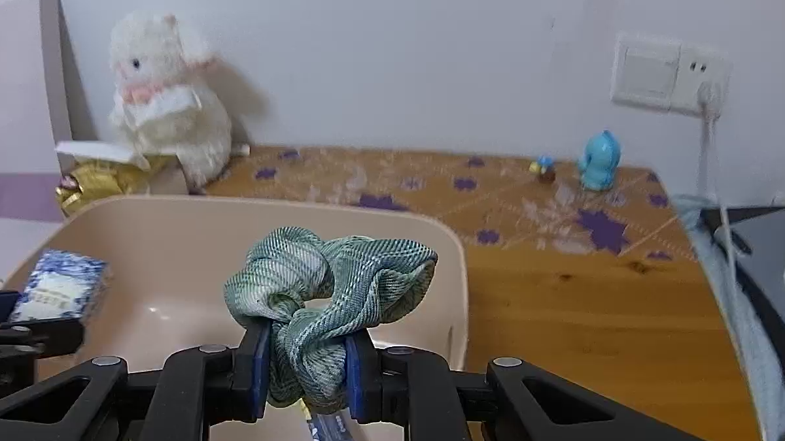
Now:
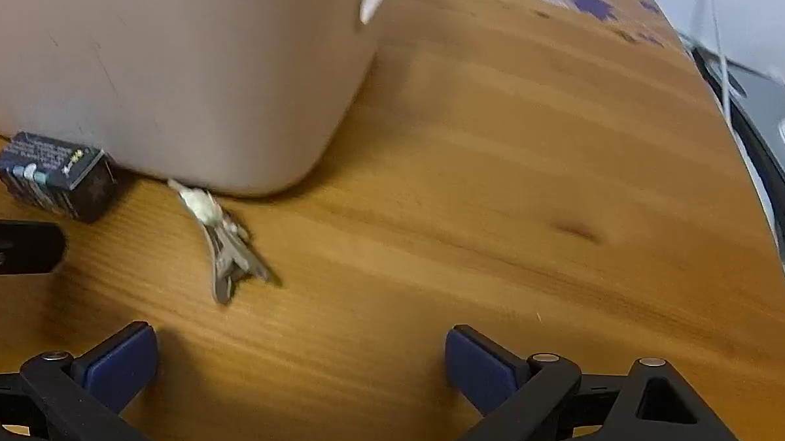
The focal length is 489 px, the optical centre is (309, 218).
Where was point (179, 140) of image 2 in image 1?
out of view
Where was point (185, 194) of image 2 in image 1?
out of view
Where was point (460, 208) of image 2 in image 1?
out of view
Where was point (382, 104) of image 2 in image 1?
out of view
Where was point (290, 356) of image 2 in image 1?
out of view
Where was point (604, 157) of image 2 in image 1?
out of view
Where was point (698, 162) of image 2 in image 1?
[699, 401]
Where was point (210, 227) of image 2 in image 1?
out of view
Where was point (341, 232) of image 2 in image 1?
out of view
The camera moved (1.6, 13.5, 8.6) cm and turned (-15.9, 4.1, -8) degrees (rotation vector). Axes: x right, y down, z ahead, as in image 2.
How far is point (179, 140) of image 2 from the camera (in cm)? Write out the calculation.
Match in image 1: out of view, so can't triangulate
Estimated depth ≈ 16.7 cm
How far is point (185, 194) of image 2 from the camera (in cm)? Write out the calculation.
Match in image 1: out of view, so can't triangulate
Estimated depth ≈ 17.8 cm
